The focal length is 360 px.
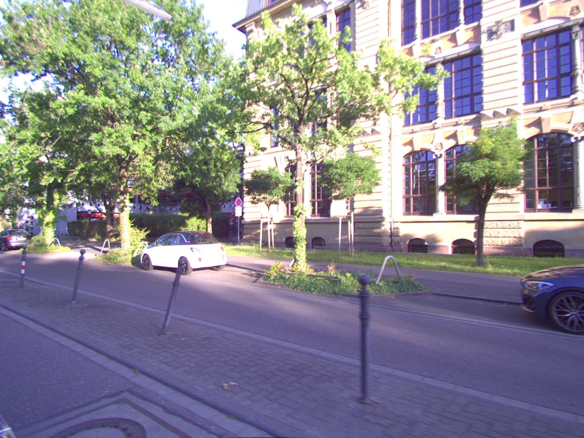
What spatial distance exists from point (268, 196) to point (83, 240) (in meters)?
29.6

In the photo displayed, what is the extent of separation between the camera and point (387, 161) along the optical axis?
2106 cm

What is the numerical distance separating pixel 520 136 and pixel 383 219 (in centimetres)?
824

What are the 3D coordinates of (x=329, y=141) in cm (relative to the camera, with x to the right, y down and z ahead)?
(116, -238, 1159)

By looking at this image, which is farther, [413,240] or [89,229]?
[89,229]

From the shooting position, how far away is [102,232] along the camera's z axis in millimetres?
40062

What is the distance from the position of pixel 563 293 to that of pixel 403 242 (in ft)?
48.6

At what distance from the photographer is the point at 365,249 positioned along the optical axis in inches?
816

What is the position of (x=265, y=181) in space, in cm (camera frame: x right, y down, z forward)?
(-140, -185, 1871)

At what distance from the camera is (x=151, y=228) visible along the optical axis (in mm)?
30952

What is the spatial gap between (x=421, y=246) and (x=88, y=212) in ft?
161

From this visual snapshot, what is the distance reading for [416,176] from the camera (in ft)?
70.5

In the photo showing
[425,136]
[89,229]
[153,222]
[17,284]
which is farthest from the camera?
[89,229]

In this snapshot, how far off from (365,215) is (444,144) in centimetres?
541

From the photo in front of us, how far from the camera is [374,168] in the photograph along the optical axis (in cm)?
1628

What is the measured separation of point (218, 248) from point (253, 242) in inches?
523

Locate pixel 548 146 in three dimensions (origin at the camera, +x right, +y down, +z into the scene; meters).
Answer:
(11.52, -3.16, 17.39)

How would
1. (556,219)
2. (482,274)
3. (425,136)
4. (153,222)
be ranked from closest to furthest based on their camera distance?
(482,274), (556,219), (425,136), (153,222)

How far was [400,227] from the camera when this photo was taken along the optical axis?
20840 millimetres

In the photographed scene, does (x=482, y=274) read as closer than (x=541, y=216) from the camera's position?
Yes

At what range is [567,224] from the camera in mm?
16693

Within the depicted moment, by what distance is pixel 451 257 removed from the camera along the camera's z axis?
16611 millimetres

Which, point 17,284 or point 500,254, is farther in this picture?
point 500,254
